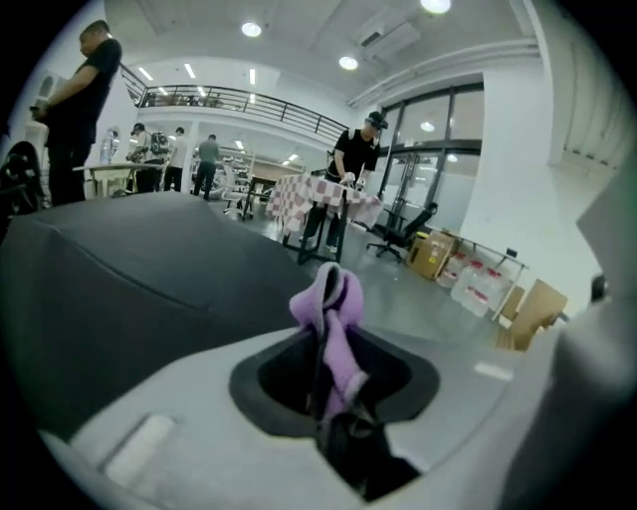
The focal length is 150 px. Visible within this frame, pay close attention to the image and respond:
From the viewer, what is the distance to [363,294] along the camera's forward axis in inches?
49.26

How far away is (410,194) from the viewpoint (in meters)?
3.404

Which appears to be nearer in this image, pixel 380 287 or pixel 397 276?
pixel 380 287

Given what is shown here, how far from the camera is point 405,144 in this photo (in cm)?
327.6

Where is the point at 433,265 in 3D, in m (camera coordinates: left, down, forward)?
(-1.604, 0.201, 1.945)

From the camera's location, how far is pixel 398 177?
3.690 metres

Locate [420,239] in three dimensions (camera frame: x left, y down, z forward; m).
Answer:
(-1.530, -0.199, 2.177)

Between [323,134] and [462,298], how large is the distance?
19.948ft

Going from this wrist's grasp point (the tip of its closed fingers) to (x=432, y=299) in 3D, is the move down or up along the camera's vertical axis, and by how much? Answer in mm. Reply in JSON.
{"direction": "down", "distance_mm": 490}

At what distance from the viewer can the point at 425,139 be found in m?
2.851

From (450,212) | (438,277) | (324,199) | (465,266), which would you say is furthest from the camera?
(450,212)

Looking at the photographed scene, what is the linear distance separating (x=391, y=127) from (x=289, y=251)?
5.163m

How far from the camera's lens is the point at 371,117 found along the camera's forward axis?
1.168 meters

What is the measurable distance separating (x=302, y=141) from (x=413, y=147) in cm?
347.6

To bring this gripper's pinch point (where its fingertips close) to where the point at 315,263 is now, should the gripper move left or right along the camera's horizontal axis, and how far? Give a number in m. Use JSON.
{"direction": "left", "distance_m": 0.111}

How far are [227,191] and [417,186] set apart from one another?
4084 mm

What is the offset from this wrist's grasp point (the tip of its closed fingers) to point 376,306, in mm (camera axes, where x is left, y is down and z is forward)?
(-407, 387, 1030)

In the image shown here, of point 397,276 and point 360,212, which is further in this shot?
point 397,276

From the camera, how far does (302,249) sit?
129.2 cm

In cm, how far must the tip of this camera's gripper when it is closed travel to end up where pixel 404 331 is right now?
111.7

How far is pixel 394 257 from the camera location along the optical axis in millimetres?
2643

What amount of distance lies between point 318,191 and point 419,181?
348.2 cm

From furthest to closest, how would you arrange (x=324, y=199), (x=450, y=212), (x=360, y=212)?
(x=450, y=212)
(x=360, y=212)
(x=324, y=199)

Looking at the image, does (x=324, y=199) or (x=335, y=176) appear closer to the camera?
(x=324, y=199)

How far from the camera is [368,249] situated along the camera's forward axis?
2.641m

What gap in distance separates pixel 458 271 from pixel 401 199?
99.41 inches

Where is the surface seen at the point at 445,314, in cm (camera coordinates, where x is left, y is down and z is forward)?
(-122.3, 63.7, 122.4)
